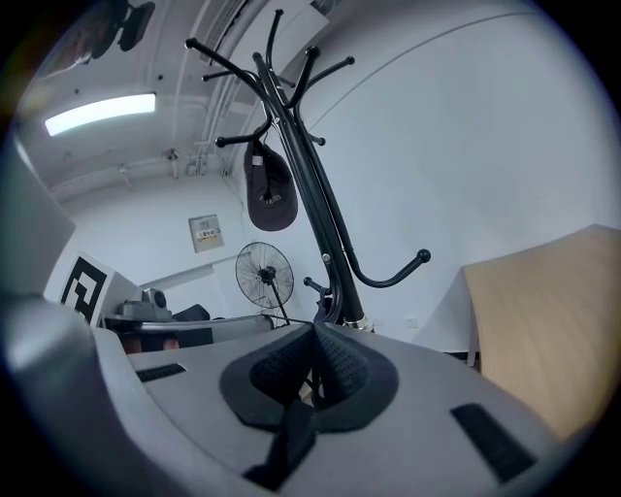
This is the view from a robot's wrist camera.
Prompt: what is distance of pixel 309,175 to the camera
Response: around 20.9 cm

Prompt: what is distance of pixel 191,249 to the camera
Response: around 171.4 cm

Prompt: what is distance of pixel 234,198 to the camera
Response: around 221.9 cm

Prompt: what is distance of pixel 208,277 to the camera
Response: around 183.6 cm

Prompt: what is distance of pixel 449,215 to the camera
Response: around 64.9 cm

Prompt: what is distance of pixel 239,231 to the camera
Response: around 220.4 cm

